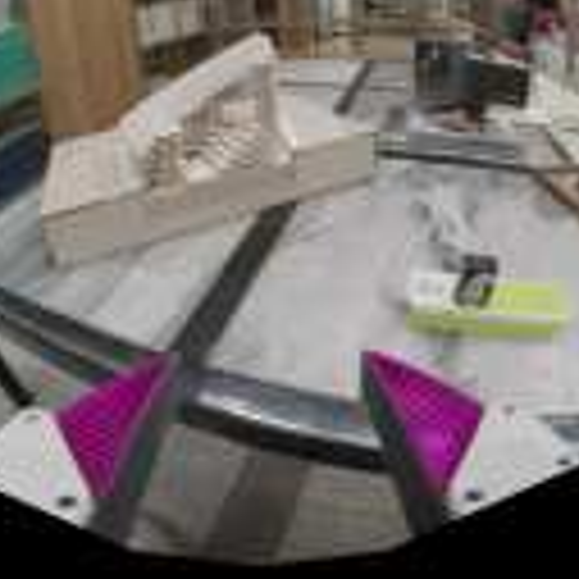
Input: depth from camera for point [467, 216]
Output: Approximately 58 cm.
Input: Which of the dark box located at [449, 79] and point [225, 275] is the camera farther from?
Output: The dark box located at [449, 79].
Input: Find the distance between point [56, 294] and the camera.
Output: Approximately 46 cm.
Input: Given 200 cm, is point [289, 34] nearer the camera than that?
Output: No.
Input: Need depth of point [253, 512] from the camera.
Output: Approximately 66 cm.
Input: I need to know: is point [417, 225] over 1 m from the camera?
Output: No.
